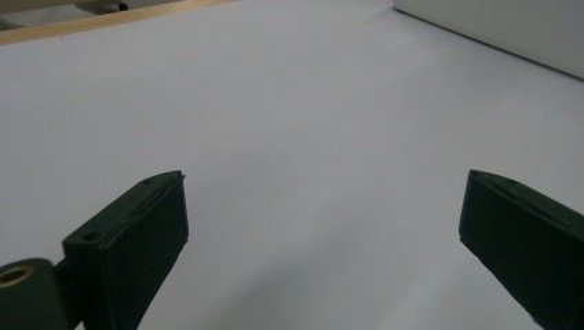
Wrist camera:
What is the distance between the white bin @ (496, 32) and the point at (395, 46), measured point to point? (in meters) About 0.112m.
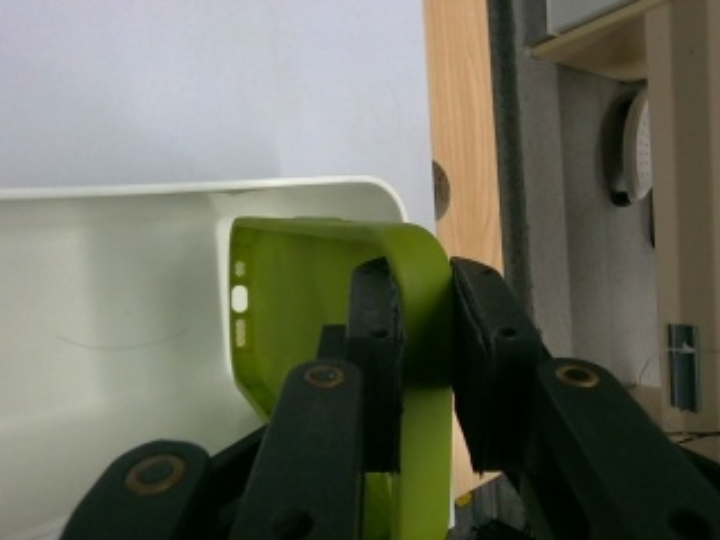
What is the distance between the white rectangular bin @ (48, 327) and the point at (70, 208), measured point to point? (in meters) About 0.053m.
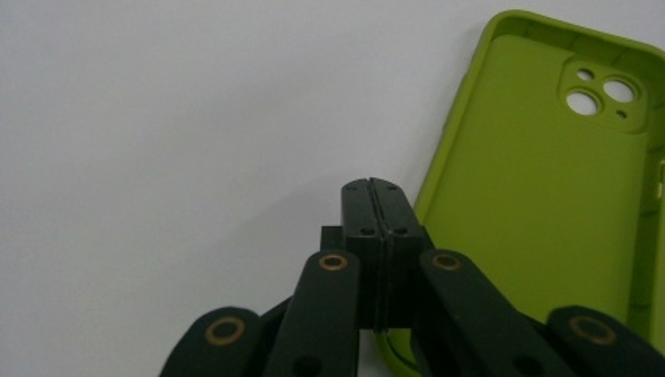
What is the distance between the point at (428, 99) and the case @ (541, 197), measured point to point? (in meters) About 0.058m.
